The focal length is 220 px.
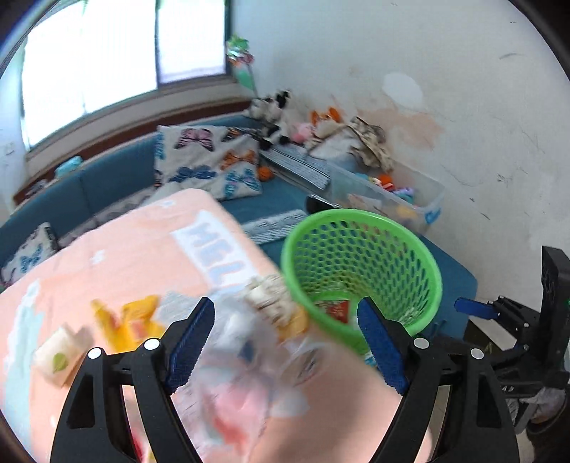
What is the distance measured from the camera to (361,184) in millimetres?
711

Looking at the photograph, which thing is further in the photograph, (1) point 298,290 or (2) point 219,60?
(2) point 219,60

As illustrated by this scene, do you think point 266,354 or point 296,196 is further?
point 296,196

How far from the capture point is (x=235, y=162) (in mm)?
1105

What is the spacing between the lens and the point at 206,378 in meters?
0.172

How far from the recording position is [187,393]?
0.169m

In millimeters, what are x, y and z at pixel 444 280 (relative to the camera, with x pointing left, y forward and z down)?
(-603, 657, 143)

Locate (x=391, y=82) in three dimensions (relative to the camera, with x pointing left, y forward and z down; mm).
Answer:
(-449, 658, -673)

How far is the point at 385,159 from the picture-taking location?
80.2 cm

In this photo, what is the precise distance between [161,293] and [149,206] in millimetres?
284

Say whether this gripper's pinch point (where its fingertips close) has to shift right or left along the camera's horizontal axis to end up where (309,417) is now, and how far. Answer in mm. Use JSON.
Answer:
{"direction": "right", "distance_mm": 26}

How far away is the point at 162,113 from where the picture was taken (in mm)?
1348

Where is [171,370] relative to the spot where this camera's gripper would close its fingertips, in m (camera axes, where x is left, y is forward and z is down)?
(0.040, -0.069, 0.012)

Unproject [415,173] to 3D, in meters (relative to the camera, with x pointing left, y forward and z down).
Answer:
(-0.552, 0.774, -0.289)

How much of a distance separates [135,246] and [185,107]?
5.161 ft

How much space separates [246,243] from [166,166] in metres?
0.888

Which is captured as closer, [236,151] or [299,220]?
[299,220]

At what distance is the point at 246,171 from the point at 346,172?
1.917 feet

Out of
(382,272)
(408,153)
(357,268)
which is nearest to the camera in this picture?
(382,272)

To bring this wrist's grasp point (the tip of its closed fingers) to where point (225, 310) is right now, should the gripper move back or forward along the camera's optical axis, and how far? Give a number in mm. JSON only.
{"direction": "forward", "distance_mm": 62}

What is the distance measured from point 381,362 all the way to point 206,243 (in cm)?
34.7

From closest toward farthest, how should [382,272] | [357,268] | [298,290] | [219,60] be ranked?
[298,290] < [382,272] < [357,268] < [219,60]

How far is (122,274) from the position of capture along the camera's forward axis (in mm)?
306

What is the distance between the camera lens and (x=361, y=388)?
0.633ft

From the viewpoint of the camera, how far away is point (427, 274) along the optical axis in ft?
1.048

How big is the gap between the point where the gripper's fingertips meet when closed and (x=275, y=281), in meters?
0.108

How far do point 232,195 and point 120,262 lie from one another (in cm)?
76.5
